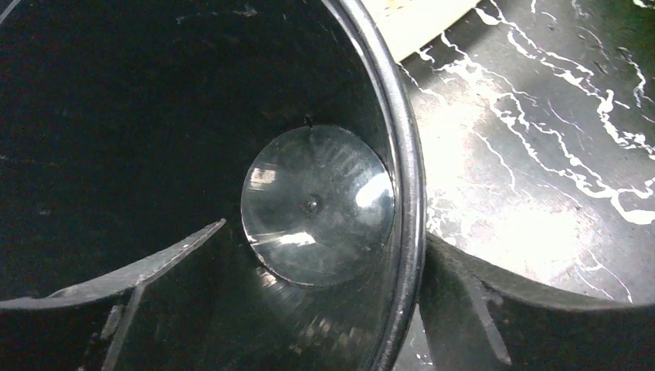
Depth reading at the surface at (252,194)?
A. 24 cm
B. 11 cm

A

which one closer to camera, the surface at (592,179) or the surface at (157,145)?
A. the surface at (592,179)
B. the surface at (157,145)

B

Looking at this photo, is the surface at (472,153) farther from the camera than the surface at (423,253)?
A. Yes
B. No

A

